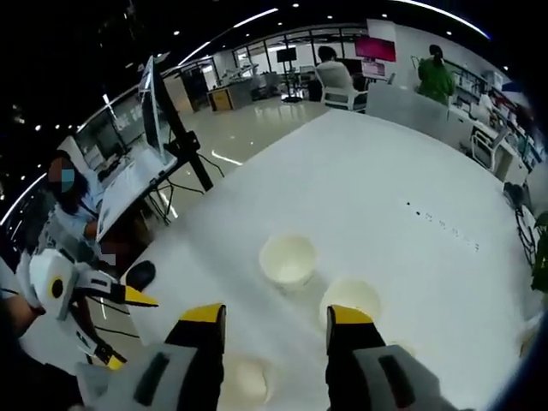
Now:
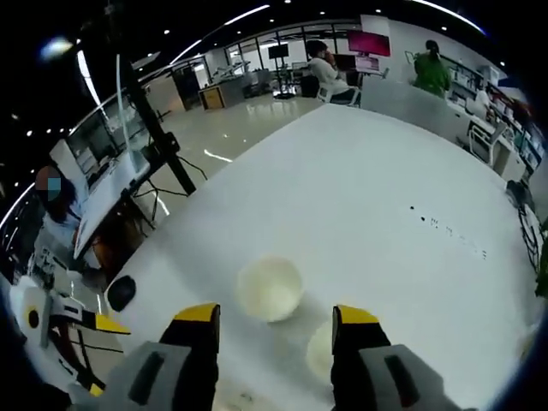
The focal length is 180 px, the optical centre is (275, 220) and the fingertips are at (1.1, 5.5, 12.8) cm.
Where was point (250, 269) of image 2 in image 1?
[272, 243]
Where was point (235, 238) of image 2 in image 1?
[252, 226]
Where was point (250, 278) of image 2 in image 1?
[272, 250]
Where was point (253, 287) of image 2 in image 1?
[275, 256]
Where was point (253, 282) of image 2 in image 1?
[275, 253]
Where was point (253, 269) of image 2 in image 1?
[274, 243]
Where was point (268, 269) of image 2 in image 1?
[287, 242]
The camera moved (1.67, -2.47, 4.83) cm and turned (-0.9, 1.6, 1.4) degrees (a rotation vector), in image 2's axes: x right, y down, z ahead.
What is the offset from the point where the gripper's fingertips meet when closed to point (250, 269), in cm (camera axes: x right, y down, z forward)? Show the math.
In image 1: (272, 243)
Lens distortion: small
Without the rotation = (272, 243) rotated by (0.9, -1.6, -1.4) degrees = (268, 240)
Shift in y = 240 - 269 = -29 px
Pixels from centre = 240 - 220 = 20 px
Depth = (focal length * move down - pixels from centre * move ahead) / shift = (180 * (-2.47) - 20 * 4.83) / (-29) = (-444.6 - 96.6) / (-29) = -541.2 / (-29) = 18.7 cm
Right of the camera: about -2.7 cm
Down from the camera: about 5.3 cm
From the fingertips = (right, down, depth) - fingertips = (-2.7, 5.3, 18.7) - (1.1, 5.5, 12.8) = (-3.8, -0.2, 5.9) cm
Between the fingers? no
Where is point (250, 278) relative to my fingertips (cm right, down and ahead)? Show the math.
In image 1: (272, 250)
Lens distortion: too large to triangulate
Depth by eye: about 18.7 cm
Right of the camera: about -2.7 cm
Down from the camera: about 6.3 cm
From the fingertips = (right, down, depth) - fingertips = (-2.7, 6.3, 18.7) - (1.1, 5.5, 12.8) = (-3.8, 0.8, 5.9) cm
Between the fingers? no
